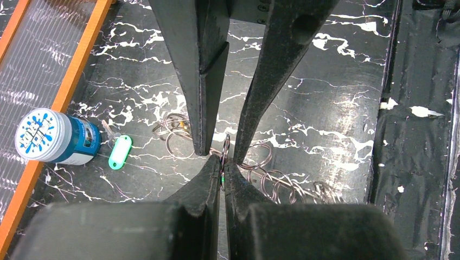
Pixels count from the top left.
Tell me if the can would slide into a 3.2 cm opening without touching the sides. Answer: nope
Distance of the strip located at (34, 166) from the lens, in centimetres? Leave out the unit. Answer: 32.1
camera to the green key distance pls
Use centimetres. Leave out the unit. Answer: 32.1
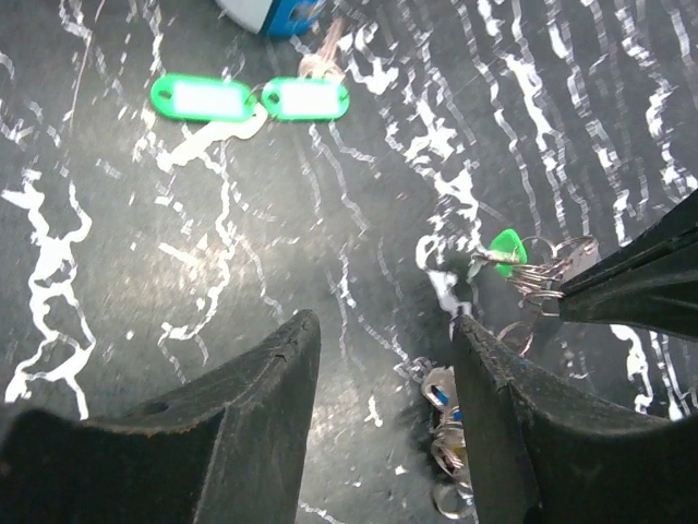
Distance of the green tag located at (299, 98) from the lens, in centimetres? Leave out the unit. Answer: 25.7
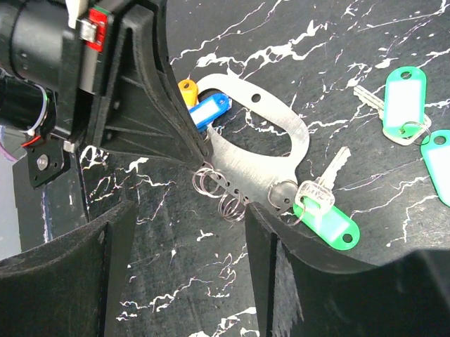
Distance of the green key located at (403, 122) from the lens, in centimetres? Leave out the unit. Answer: 19.2
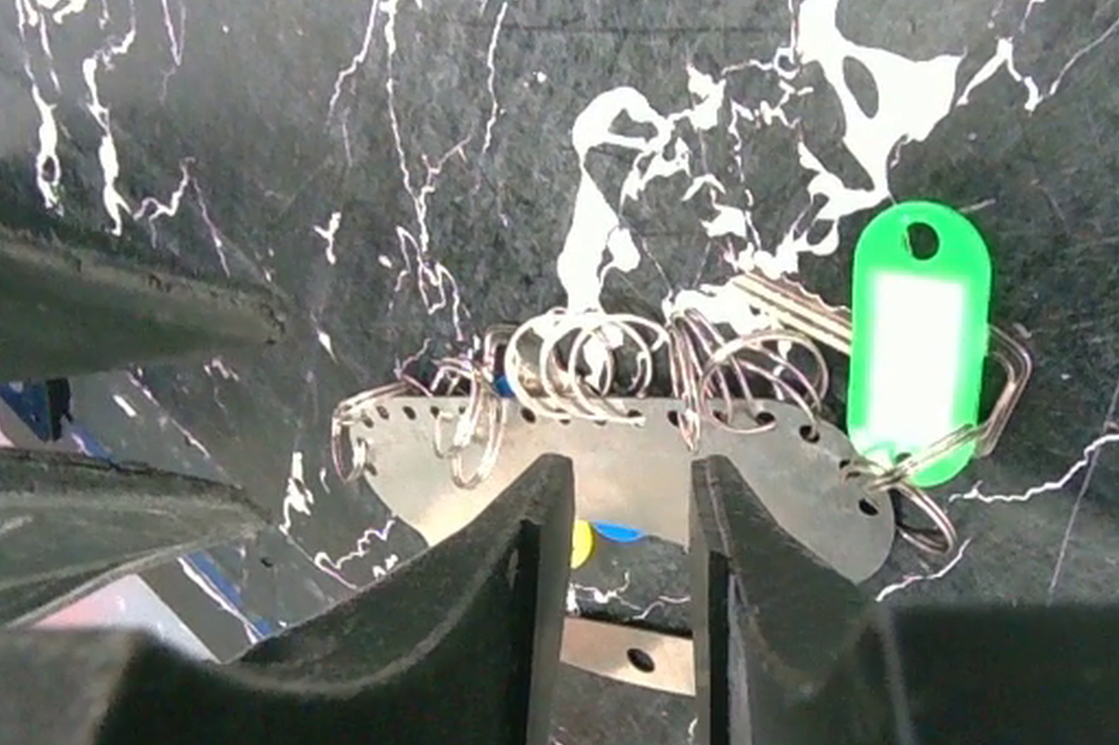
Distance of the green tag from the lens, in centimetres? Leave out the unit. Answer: 14.8
